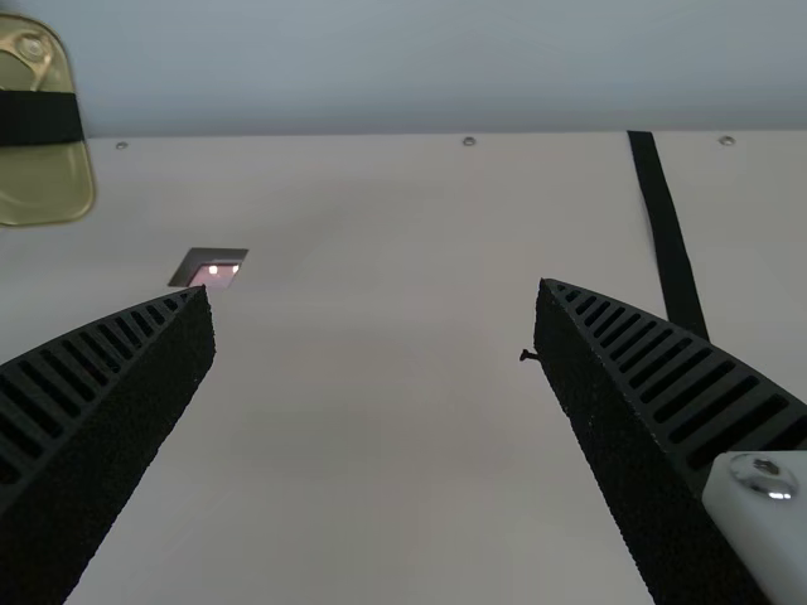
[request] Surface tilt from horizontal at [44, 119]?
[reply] 66 degrees
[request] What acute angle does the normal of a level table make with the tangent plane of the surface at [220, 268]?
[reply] 90 degrees
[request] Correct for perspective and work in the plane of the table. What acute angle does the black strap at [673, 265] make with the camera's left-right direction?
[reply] 81 degrees
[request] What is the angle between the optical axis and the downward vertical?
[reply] 41 degrees
